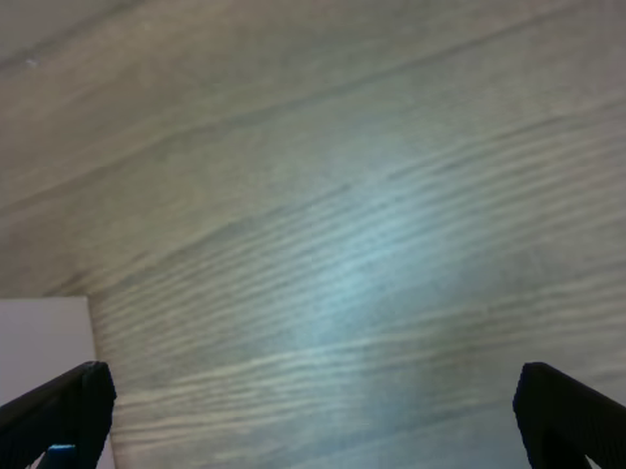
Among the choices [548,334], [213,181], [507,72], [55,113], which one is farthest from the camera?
[55,113]

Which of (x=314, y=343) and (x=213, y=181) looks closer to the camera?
(x=314, y=343)

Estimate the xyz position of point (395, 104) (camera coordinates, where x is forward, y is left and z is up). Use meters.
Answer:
(0.356, -0.070, 0.109)

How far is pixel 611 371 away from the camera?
0.30 metres

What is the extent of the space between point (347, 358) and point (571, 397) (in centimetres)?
27.3

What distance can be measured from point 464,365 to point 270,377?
0.15m

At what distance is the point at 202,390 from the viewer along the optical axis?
361 mm

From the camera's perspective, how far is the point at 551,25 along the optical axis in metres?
0.34

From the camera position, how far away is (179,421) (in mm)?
362

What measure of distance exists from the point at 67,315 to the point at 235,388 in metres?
0.16

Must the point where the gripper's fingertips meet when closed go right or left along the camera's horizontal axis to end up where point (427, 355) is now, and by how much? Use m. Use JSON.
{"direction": "right", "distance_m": 0.089}

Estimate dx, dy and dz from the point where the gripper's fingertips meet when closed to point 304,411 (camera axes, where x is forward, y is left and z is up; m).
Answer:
(0.245, 0.006, -0.108)

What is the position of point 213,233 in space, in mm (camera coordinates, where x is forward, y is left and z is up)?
(377, 89, 1)

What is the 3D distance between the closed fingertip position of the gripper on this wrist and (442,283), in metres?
0.26

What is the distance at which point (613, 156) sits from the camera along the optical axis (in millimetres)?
315

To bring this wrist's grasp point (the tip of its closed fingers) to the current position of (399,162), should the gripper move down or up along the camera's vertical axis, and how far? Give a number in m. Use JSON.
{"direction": "up", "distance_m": 0.094}

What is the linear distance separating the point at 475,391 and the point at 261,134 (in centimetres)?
27.3

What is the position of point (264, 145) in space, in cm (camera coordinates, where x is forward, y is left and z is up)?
(37.8, 4.4, 8.0)

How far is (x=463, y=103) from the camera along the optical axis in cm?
34.4

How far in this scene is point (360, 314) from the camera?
1.117 feet

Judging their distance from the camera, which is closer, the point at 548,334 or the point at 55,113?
the point at 548,334

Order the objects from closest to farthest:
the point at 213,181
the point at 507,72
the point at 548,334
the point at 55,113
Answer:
the point at 548,334 → the point at 507,72 → the point at 213,181 → the point at 55,113

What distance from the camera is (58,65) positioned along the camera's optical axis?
17.37 inches

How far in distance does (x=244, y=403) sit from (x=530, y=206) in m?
0.28

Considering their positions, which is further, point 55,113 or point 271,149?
point 55,113

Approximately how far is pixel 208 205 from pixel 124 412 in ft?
0.66

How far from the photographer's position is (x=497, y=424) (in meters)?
0.31
